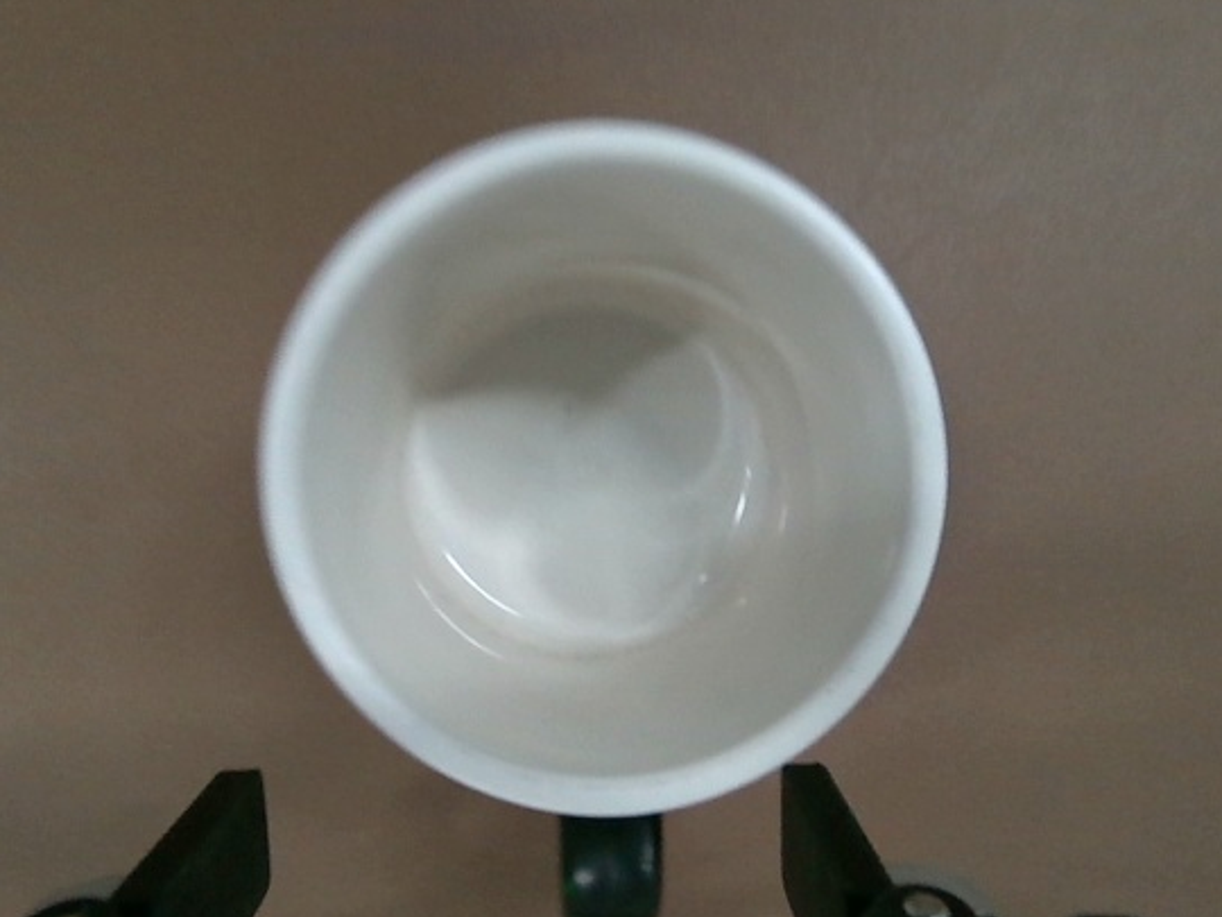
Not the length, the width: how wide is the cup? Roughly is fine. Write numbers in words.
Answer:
fifteen centimetres
